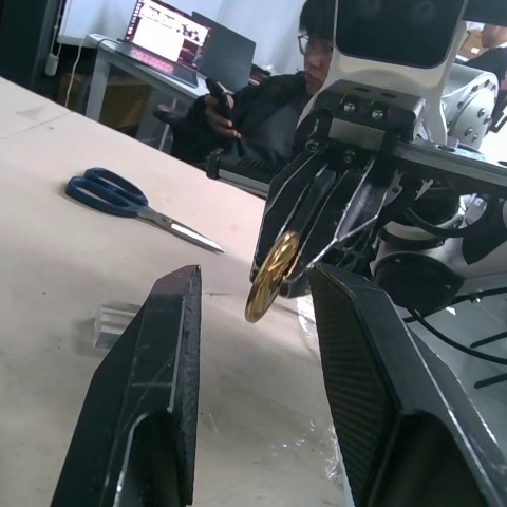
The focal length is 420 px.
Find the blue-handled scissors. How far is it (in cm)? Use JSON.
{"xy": [104, 190], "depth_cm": 43.1}
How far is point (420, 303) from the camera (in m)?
0.31
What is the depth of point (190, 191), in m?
0.55
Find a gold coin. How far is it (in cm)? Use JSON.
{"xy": [270, 277], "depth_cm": 9.5}
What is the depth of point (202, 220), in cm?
49.1
